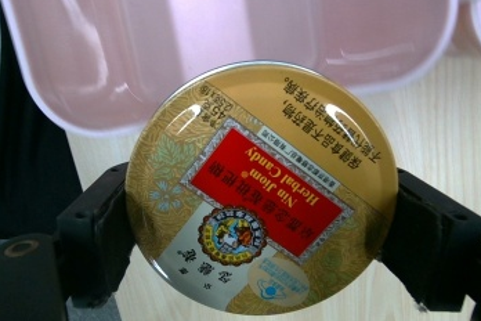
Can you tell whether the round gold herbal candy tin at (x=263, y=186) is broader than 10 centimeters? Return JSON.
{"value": false}
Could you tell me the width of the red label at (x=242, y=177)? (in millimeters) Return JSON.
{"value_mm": 13}
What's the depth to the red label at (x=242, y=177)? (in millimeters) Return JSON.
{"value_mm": 67}
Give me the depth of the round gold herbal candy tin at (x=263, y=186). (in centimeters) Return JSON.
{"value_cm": 6.7}
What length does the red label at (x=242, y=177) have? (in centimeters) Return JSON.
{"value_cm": 3.1}
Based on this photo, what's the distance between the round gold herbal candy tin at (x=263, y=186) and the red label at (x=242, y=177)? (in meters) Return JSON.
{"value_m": 0.005}
